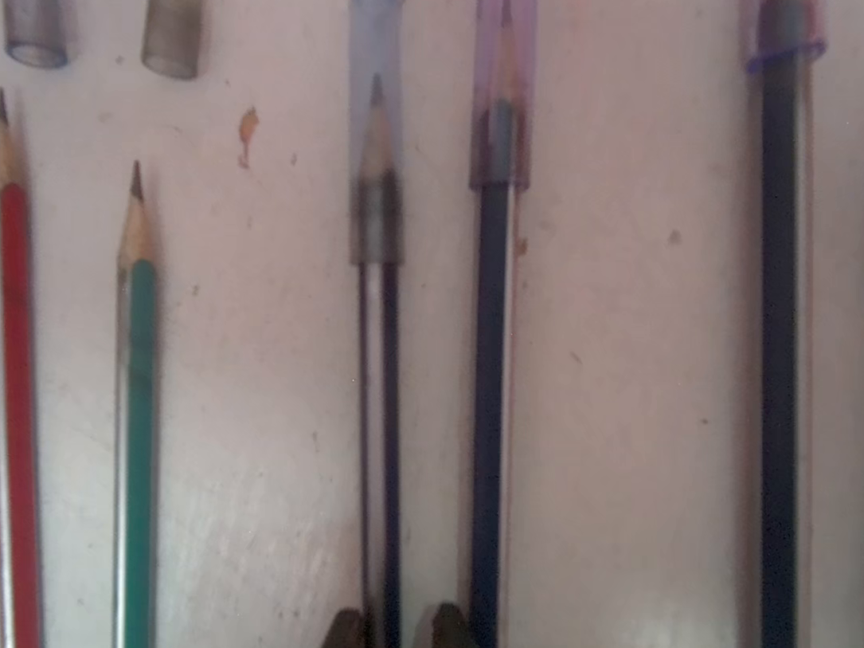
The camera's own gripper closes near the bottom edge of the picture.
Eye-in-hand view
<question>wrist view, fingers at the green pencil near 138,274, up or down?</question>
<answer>up</answer>
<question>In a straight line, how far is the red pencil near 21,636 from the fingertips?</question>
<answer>8.4 cm</answer>
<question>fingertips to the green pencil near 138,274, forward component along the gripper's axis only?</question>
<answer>3.7 cm</answer>
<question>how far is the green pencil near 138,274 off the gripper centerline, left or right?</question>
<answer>5.3 cm to the left</answer>
